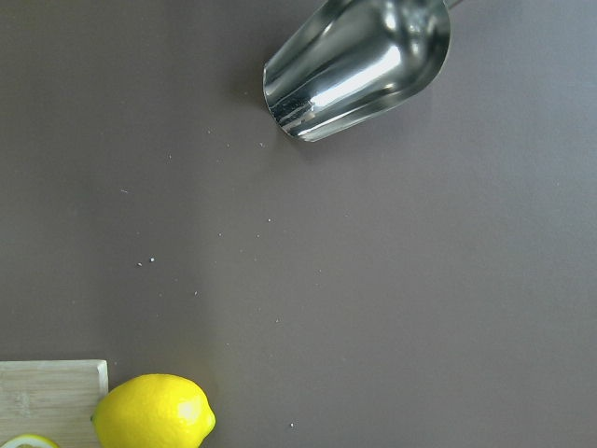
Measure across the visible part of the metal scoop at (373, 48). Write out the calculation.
Actual size ≈ 14.7 cm
Opposite edges: (265, 94), (449, 17)
Size in pixels = √((449 − 265)² + (94 − 17)²) = 199 px
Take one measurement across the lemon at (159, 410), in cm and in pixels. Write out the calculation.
Actual size ≈ 8.8 cm
Opposite edges: (95, 410), (211, 410)
Size in pixels = 211 − 95 = 116 px
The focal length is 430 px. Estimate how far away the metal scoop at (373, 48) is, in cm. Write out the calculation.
Distance from the camera = focal length × actual size ÷ size in pixels = 430 × 14.7 ÷ 199 = 31.8 cm
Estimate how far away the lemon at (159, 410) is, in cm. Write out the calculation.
Distance from the camera = focal length × actual size ÷ size in pixels = 430 × 8.8 ÷ 116 = 32.6 cm
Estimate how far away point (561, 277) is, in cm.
38.3
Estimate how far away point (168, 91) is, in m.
0.351
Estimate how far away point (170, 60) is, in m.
0.349
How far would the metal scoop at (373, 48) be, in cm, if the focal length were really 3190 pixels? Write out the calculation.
Distance from the camera = focal length × actual size ÷ size in pixels = 3190 × 14.7 ÷ 199 = 235.6 cm
